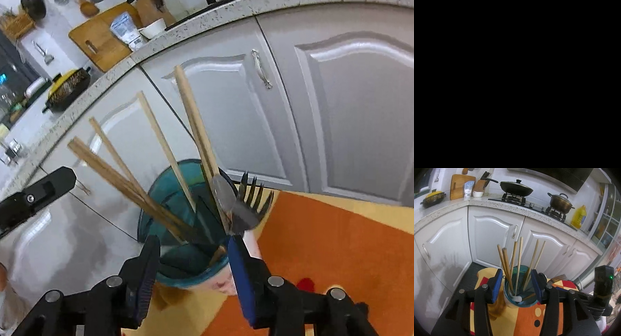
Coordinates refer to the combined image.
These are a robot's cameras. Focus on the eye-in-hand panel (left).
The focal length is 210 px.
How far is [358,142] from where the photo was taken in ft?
1.486

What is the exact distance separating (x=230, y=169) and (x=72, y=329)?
3.005ft

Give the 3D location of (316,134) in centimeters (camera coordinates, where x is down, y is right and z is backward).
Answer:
(-9.6, 30.3, -53.0)

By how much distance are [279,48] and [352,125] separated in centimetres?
25.3

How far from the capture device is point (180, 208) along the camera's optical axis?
244mm

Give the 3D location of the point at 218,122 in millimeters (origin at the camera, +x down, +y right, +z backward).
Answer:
(-161, 39, -725)

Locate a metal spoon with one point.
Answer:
[221, 191]

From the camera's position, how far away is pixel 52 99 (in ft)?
2.317

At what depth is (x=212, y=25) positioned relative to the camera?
0.400 meters

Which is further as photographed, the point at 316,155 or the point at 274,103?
the point at 316,155

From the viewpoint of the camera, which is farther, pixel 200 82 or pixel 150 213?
pixel 200 82

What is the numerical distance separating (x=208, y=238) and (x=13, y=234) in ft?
1.924

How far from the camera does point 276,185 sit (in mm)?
839

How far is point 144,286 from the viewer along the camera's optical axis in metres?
0.076

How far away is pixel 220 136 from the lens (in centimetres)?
78.5

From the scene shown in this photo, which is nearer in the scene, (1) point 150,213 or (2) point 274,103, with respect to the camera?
(1) point 150,213

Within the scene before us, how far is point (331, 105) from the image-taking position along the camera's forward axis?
43.0cm

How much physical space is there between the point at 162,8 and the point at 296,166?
0.905 metres
